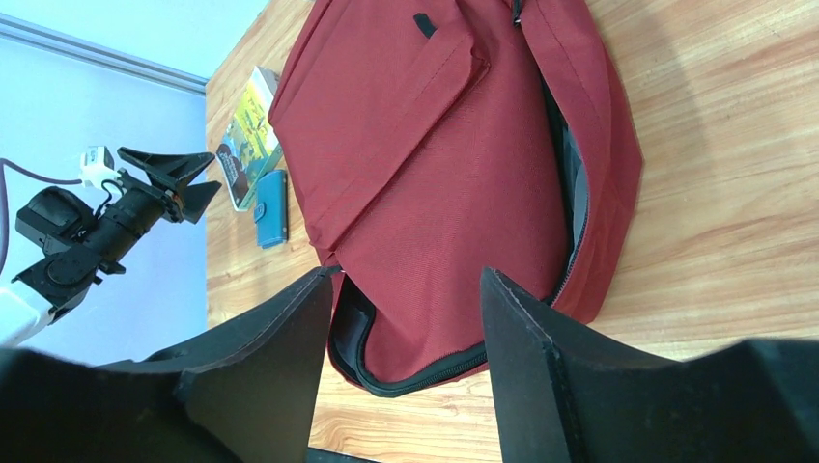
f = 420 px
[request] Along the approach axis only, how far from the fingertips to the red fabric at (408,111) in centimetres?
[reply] 19.6 centimeters
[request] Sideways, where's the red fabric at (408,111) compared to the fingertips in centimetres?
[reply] 0.7 centimeters right
